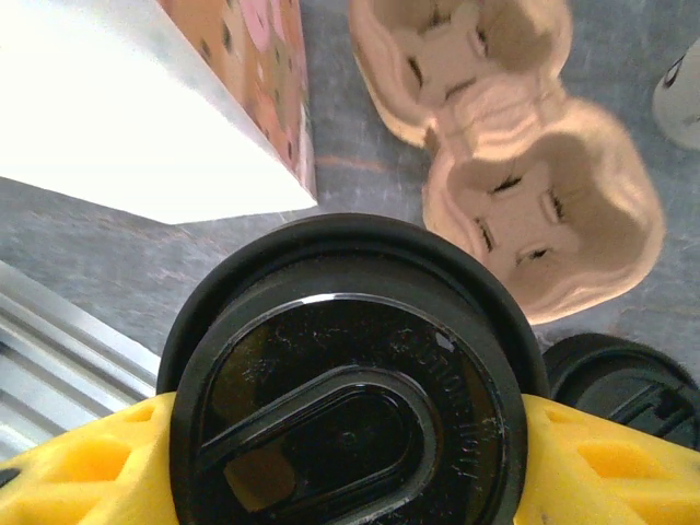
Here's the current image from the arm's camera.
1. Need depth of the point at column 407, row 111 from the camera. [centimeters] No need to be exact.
22cm
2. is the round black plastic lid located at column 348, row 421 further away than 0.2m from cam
No
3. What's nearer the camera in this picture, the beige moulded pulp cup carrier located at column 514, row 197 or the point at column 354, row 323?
The point at column 354, row 323
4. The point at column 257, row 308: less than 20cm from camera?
Yes
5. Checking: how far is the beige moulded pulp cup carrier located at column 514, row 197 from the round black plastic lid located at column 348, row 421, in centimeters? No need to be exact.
20cm
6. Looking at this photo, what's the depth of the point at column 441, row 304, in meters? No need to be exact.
0.08m
